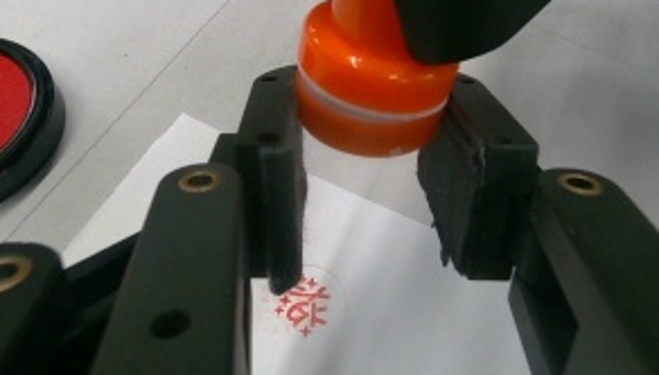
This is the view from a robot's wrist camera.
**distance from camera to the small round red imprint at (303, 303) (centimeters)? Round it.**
15 cm

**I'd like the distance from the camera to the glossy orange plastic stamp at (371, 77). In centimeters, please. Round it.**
7 cm

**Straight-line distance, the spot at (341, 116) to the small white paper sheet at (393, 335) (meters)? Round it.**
0.09 m

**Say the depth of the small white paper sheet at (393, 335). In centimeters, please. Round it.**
15 cm

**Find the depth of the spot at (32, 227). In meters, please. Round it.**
0.15 m

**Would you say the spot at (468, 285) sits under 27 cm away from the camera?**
yep

